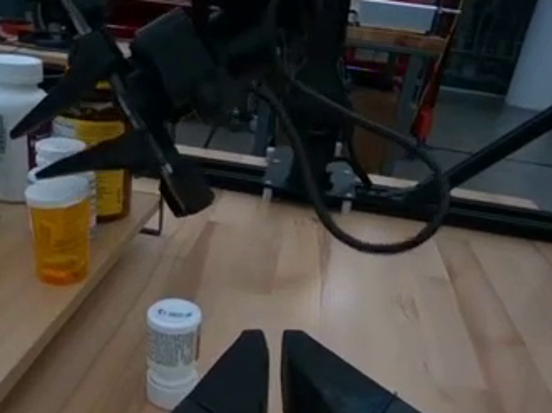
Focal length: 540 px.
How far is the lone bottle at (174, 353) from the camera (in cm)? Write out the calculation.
Actual span ≈ 3.2 cm
Edge pixels: (148, 353), (198, 353)
Span in pixels = 198 - 148 = 50 px
Depth = focal length · actual span / span in pixels = 540 · 3.2 / 50 = 34.6 cm
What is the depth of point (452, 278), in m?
0.586
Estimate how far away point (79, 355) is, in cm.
40.2
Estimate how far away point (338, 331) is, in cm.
47.0
